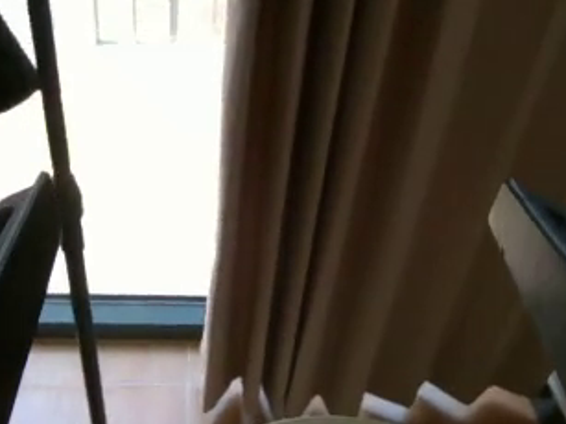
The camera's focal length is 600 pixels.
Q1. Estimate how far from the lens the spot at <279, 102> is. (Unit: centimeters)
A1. 89.5cm

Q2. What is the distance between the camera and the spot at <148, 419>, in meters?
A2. 1.239m

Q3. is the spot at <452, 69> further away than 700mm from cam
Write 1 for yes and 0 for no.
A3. 1

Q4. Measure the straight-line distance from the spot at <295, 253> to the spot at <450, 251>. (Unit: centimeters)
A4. 31.8cm

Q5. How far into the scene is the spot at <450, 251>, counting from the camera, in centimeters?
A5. 119.9cm

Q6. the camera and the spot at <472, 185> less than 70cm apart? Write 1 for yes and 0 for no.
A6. 0

